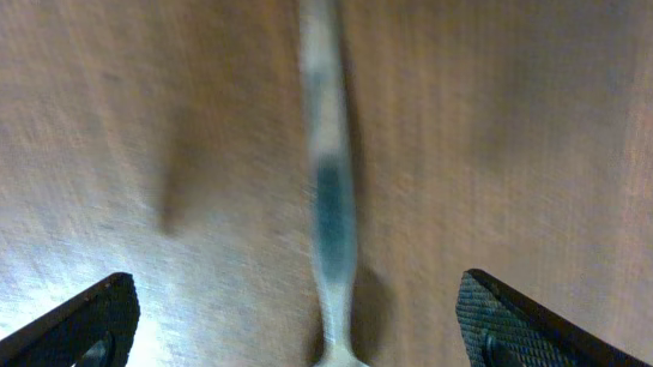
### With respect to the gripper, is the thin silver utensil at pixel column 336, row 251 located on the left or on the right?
right

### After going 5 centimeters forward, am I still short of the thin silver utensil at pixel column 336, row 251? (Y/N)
N

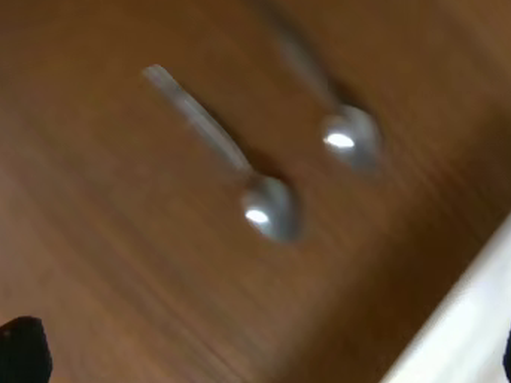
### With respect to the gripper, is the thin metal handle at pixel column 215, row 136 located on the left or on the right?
left

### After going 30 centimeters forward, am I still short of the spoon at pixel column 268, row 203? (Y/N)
N

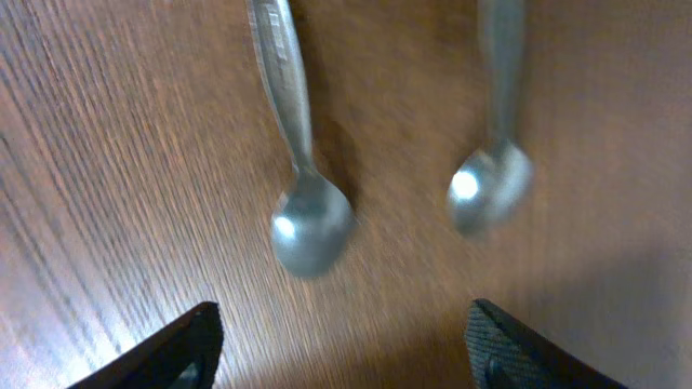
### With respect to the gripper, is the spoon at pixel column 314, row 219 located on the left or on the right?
left

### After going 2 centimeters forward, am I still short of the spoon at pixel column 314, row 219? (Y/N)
Y

